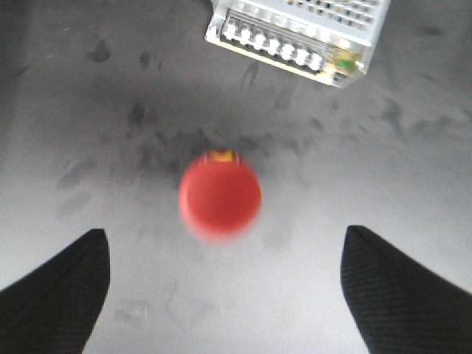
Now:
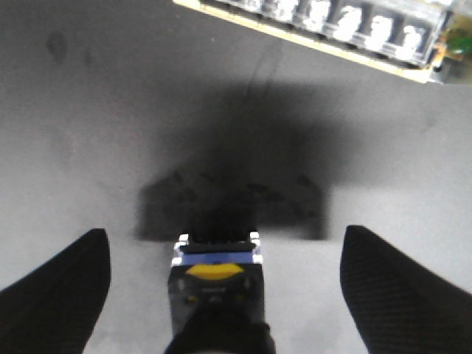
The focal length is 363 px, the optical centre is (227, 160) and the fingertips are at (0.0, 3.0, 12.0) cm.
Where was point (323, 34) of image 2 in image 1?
[276, 55]
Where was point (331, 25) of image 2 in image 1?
[280, 51]
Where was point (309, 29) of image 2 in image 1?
[270, 53]
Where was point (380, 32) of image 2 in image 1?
[301, 55]
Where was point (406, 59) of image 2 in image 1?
[315, 69]
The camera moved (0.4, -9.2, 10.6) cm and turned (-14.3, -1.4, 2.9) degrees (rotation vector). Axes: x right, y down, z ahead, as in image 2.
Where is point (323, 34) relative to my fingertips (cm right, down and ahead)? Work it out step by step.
Same point in image 1: (276, 55)
Lens distortion: small
Corrected for the turn = (276, 55) rotated by (14.3, 1.4, -2.9) degrees = (283, -57)
Disparity in y = -57 - 34 = -91 px
Pixels from centre = -57 - 160 = -217 px
Depth = (focal length * move down - pixels from centre * move ahead) / disparity = (363 * (-9.2) - (-217) * 10.6) / (-91) = (-3339.6 - (-2300.2)) / (-91) = -1039.4 / (-91) = 11.4 cm
Right of the camera = (x - centre x) * depth / focal length = (323 - 227) * 11.4 / 363 = 3.0 cm
Down from the camera = (y - centre y) * depth / focal length = (34 - 160) * 11.4 / 363 = -4.0 cm
From the fingertips = (right, down, depth) - fingertips = (3.0, -4.0, 11.4) - (0.0, 3.0, 12.0) = (3.0, -7.0, -0.6) cm
If I closed now, would that point be between the fingertips? no
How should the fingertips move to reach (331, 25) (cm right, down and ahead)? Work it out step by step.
Same point in image 1: (280, 51)
Lens distortion: small
Corrected for the turn = (280, 51) rotated by (14.3, 1.4, -2.9) degrees = (287, -62)
Disparity in y = -62 - 25 = -87 px
Pixels from centre = -62 - 160 = -222 px
Depth = (focal length * move down - pixels from centre * move ahead) / disparity = (363 * (-9.2) - (-222) * 10.6) / (-87) = (-3339.6 - (-2353.2)) / (-87) = -986.4 / (-87) = 11.3 cm
Right of the camera = (x - centre x) * depth / focal length = (331 - 227) * 11.3 / 363 = 3.2 cm
Down from the camera = (y - centre y) * depth / focal length = (25 - 160) * 11.3 / 363 = -4.2 cm
From the fingertips = (right, down, depth) - fingertips = (3.2, -4.2, 11.3) - (0.0, 3.0, 12.0) = (3.2, -7.2, -0.7) cm
If I closed now, would that point be between the fingertips? no
